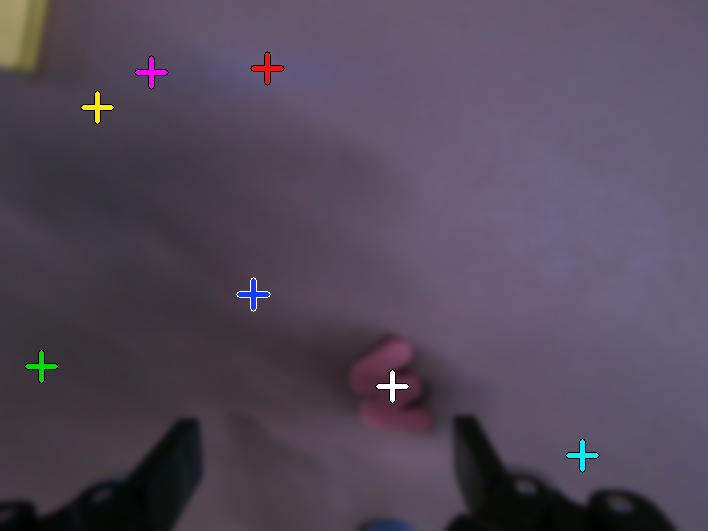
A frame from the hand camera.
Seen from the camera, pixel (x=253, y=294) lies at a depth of 16 centimetres.
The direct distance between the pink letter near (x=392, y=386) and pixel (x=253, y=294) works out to 6 centimetres.
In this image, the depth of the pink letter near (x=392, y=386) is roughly 15 centimetres.
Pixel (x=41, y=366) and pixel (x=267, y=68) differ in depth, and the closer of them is pixel (x=267, y=68).
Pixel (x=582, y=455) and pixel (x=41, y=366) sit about 21 centimetres from each other.
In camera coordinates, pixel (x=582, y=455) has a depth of 16 centimetres.
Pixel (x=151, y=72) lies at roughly 14 centimetres from the camera.
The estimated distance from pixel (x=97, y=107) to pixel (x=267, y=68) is 6 centimetres.
